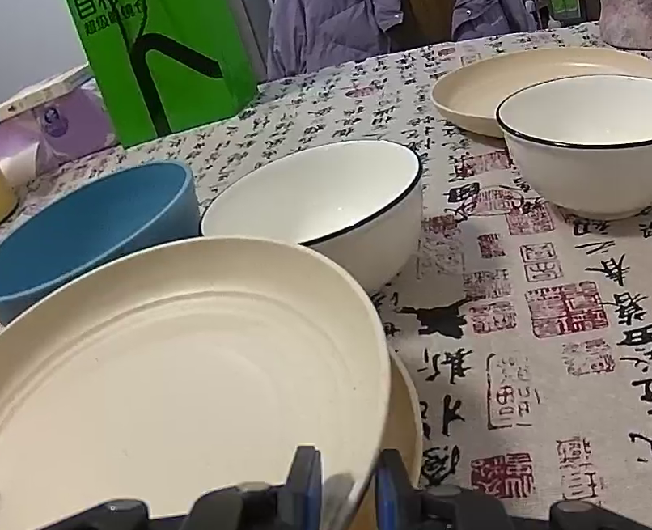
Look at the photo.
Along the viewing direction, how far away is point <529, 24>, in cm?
Approximately 125.9cm.
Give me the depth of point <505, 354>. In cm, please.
Looks like 25.3cm.
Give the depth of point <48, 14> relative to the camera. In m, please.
I'd estimate 2.791m.
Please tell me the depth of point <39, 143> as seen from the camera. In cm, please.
Maybe 80.5cm.
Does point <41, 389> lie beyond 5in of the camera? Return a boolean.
true
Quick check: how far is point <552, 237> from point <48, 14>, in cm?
I'd say 324.4cm.
